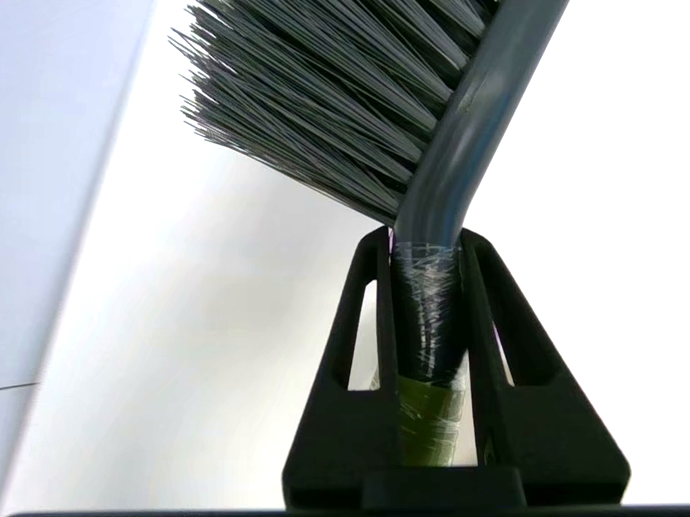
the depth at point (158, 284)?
379 millimetres.
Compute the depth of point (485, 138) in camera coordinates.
105 millimetres.
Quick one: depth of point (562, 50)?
329 millimetres.
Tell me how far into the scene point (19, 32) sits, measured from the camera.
316 millimetres.
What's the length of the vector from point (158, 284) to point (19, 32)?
185 millimetres.
